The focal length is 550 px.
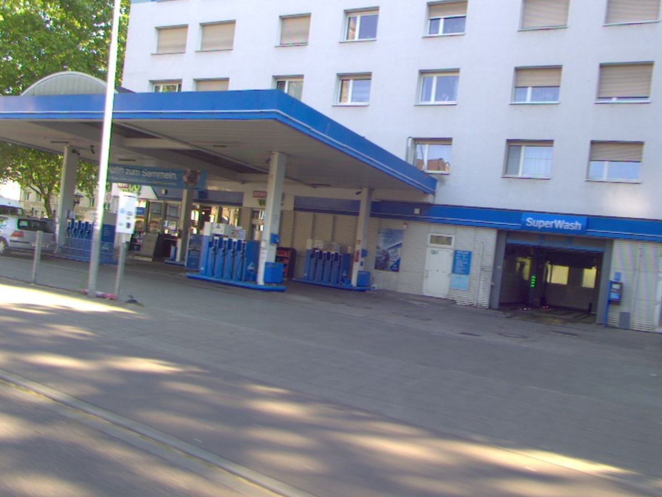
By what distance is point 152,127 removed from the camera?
1720 centimetres

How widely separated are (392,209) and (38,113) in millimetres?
13020

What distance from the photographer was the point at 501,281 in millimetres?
21746

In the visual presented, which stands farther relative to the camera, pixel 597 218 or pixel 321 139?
pixel 597 218

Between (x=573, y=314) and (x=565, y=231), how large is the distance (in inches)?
263

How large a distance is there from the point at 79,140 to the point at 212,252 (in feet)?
24.0

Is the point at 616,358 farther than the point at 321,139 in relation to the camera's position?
No

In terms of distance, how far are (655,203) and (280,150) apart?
1313cm

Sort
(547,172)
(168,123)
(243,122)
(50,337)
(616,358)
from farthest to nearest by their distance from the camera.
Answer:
(547,172) > (168,123) > (243,122) > (616,358) > (50,337)

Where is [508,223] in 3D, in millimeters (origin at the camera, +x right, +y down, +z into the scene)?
(7004, -955, 21223)

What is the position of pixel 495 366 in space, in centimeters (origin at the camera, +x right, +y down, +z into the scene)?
(257, 178, 836)

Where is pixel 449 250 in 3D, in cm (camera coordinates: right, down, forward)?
(491, 8, 2260)

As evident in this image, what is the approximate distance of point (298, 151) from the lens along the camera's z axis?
1779 cm

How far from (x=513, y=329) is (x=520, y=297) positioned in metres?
13.4

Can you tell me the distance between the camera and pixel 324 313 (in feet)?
45.5

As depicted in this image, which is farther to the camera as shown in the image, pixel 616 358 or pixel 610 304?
pixel 610 304

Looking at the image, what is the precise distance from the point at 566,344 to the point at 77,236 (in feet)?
60.6

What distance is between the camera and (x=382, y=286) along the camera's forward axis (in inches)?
945

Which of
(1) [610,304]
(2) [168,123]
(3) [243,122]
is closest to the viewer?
(3) [243,122]

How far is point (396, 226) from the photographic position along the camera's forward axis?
2389 centimetres

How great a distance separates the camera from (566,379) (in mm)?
7887

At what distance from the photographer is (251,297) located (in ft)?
52.1

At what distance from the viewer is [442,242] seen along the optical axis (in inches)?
896
